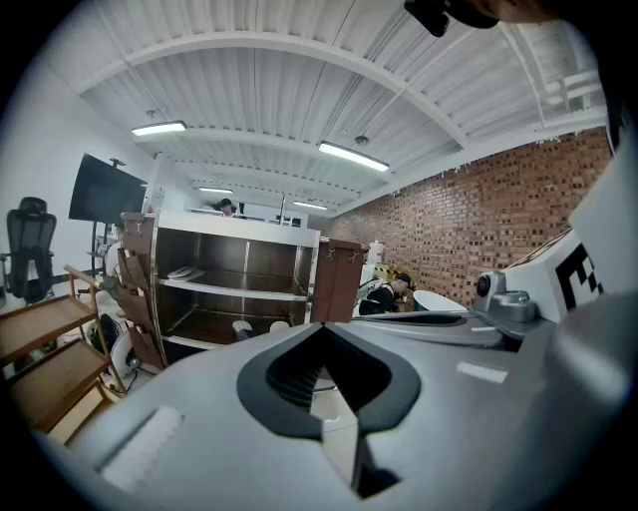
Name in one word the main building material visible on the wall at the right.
Brick
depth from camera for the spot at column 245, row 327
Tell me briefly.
Approximately 0.73 m.
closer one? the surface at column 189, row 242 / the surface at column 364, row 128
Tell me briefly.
The surface at column 189, row 242 is closest.
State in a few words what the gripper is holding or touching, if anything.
Nothing that can be seen
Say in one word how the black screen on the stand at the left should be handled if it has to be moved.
Carefully
